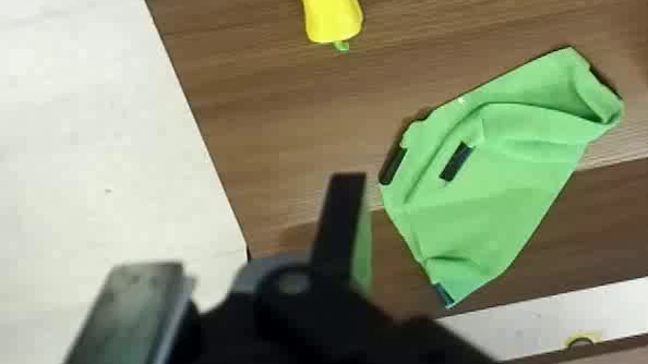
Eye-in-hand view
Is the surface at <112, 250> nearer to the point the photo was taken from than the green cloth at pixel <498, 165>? No.
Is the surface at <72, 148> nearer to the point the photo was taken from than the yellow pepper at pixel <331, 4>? No.
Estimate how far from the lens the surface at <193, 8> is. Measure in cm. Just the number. 68.6
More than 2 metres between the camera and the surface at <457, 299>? No.
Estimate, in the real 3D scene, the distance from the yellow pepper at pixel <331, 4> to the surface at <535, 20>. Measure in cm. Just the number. 17.8
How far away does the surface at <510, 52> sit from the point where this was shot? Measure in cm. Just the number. 69.0
